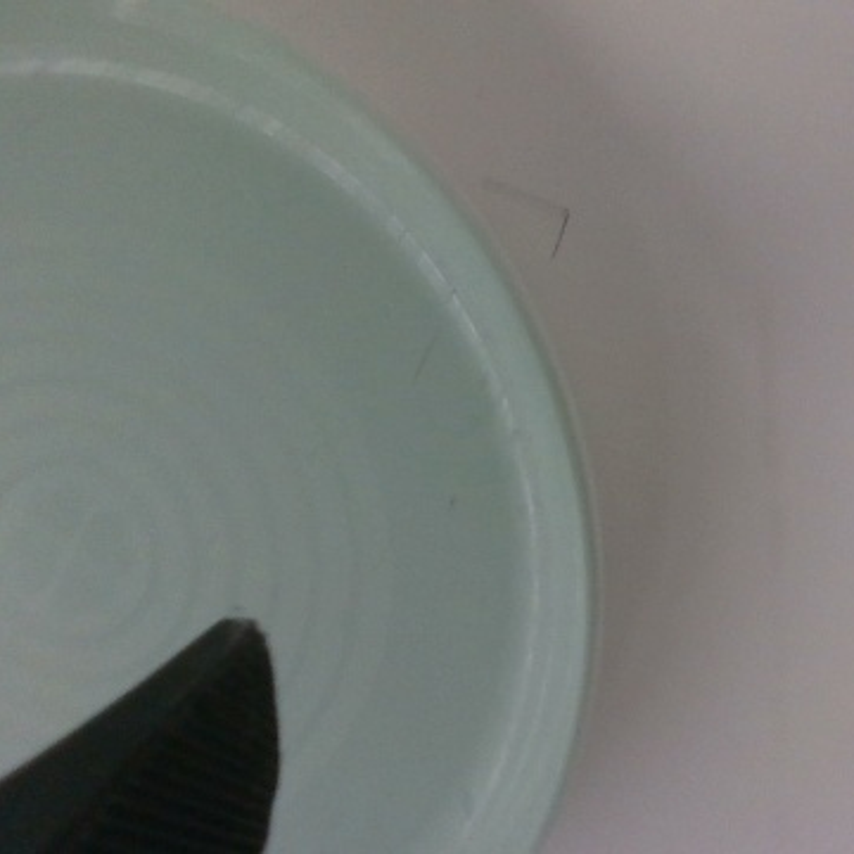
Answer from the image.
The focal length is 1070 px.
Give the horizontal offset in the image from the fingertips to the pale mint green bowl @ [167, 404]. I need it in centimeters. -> 6.8 cm left
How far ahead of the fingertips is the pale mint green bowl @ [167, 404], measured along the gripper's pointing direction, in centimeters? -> 7.1 cm
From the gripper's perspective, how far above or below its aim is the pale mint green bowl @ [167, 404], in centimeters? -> 1.1 cm up
